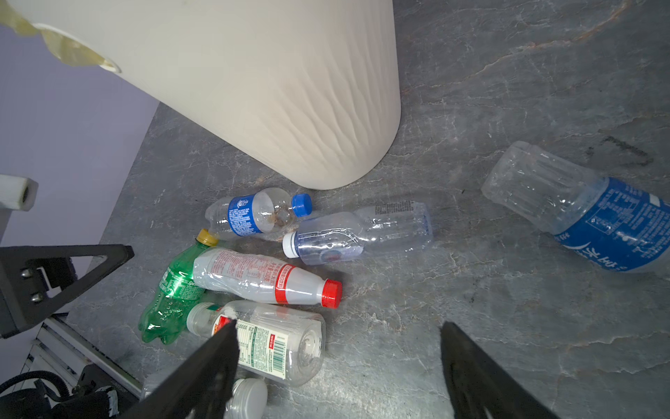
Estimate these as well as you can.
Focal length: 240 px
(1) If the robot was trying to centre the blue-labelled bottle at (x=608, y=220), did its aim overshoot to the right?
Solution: No
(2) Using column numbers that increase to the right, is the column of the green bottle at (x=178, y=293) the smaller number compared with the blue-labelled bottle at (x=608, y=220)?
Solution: Yes
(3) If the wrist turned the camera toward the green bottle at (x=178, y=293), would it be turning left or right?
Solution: Left
